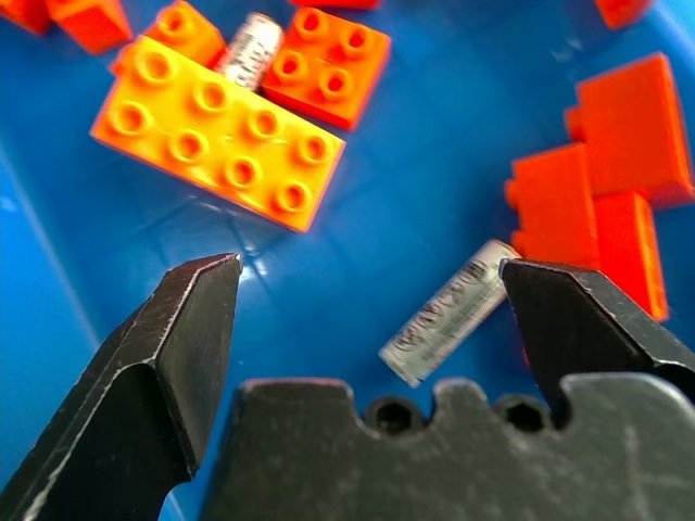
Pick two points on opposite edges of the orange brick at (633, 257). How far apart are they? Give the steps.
Actual size ≈ 1.5 cm
Edge pixels: (599, 263), (658, 254)
Size in pixels = sqrt((658 - 599)^2 + (263 - 254)^2) = 60 px
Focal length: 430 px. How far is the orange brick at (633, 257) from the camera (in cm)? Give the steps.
Depth = focal length * actual size / size in pixels = 430 * 1.5 / 60 = 10.8 cm
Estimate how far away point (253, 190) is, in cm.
12.1
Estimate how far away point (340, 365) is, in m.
0.126
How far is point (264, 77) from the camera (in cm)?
13.3
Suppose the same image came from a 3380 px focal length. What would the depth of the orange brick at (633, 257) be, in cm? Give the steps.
Depth = focal length * actual size / size in pixels = 3380 * 1.5 / 60 = 84.5 cm
